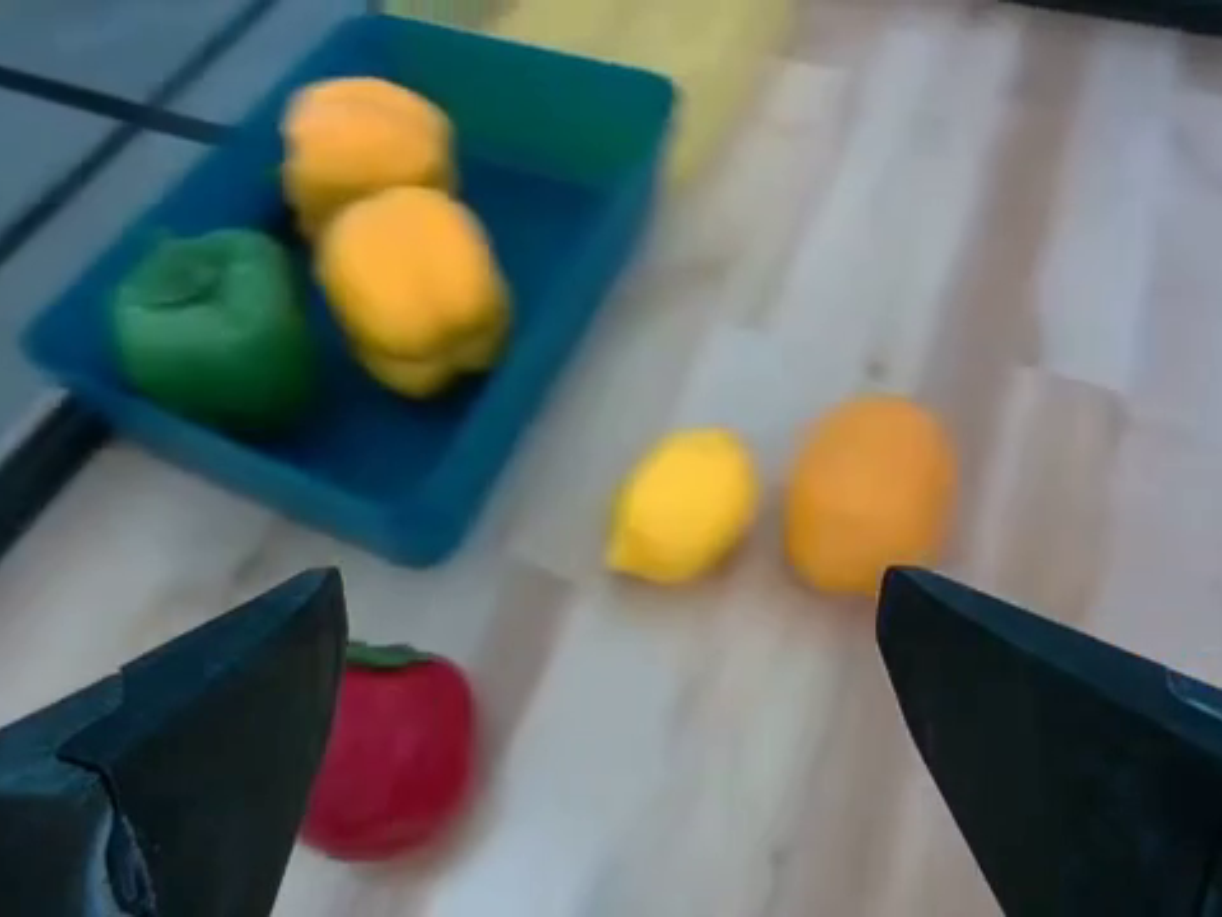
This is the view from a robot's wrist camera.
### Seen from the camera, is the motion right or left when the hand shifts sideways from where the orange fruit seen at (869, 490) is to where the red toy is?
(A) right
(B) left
B

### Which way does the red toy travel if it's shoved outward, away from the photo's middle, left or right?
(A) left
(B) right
A

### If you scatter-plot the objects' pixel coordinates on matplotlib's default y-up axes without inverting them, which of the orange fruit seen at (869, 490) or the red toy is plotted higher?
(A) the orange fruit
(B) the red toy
B

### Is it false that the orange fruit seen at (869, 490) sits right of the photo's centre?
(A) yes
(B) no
B

